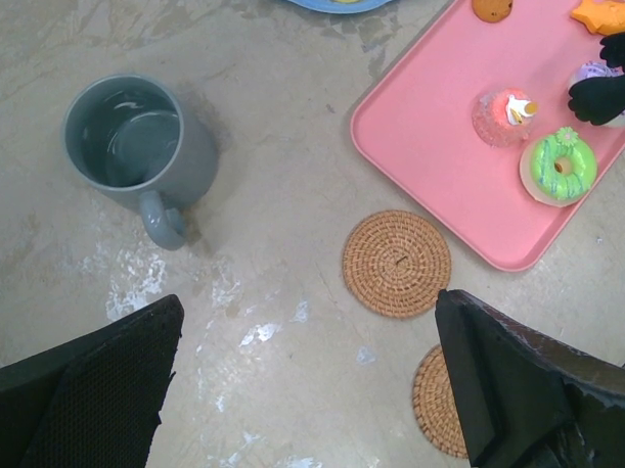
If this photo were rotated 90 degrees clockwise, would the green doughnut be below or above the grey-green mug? below
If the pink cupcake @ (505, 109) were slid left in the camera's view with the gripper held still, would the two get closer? yes
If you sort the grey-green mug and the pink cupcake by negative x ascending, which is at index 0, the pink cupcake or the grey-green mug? the pink cupcake
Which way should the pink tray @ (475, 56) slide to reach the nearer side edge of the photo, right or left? right
